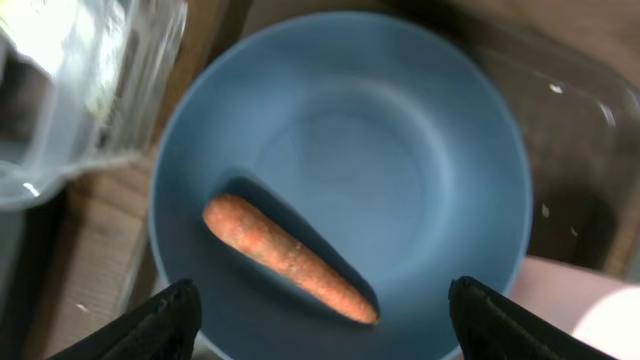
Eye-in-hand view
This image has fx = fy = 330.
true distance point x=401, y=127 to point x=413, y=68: 4.1 cm
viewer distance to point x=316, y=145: 21.0 cm
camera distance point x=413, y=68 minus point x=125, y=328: 11.6 cm
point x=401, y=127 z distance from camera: 21.0 cm
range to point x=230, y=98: 17.9 cm
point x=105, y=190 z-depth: 20.4 cm
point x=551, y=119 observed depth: 22.8 cm
